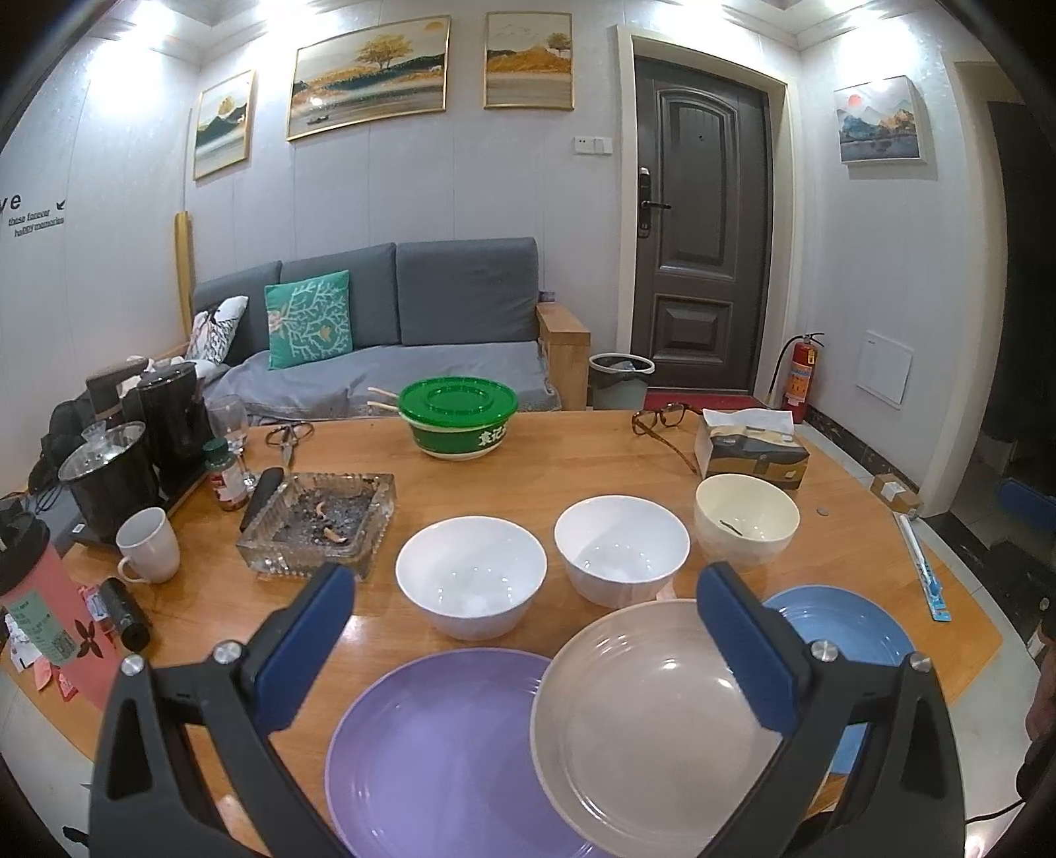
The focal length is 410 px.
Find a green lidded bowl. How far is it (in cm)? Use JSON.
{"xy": [458, 417], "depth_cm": 54.3}
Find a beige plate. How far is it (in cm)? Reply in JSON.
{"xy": [653, 719], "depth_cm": 21.7}
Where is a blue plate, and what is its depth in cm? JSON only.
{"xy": [851, 633], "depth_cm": 26.0}
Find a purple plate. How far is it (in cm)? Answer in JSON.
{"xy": [429, 753], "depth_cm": 20.9}
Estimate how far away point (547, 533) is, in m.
0.436
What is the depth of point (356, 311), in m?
1.592
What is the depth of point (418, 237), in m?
1.595
